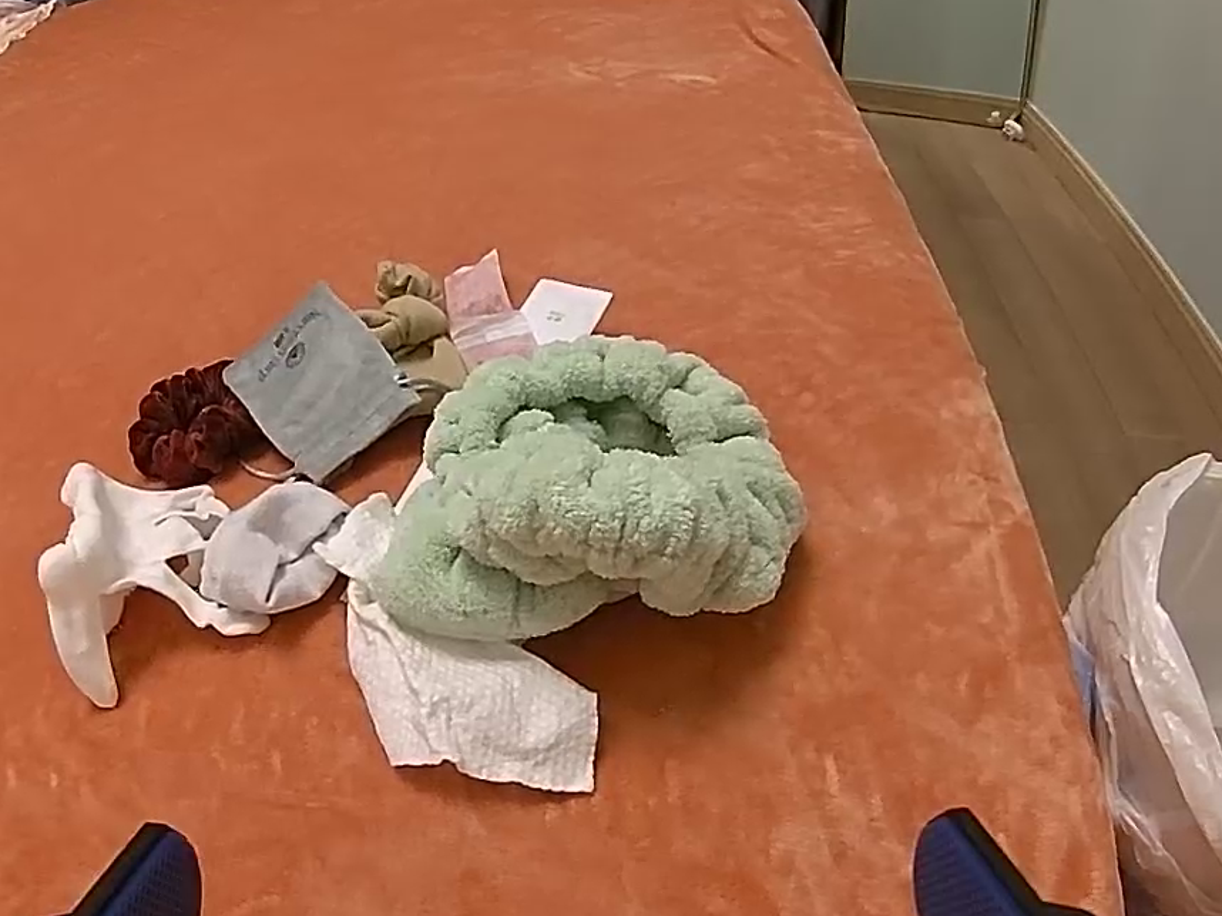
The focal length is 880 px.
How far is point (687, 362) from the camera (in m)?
0.392
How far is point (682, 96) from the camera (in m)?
0.709
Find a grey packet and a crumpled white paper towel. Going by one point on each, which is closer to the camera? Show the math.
Grey packet: at (314, 382), depth ≈ 43.3 cm
Crumpled white paper towel: at (484, 703), depth ≈ 32.1 cm
Depths: 32.1 < 43.3
Closer to the camera: crumpled white paper towel
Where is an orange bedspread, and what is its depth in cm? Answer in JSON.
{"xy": [406, 111], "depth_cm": 72.5}
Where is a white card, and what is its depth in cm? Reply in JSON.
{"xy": [566, 304], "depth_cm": 47.1}
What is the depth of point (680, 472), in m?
0.303
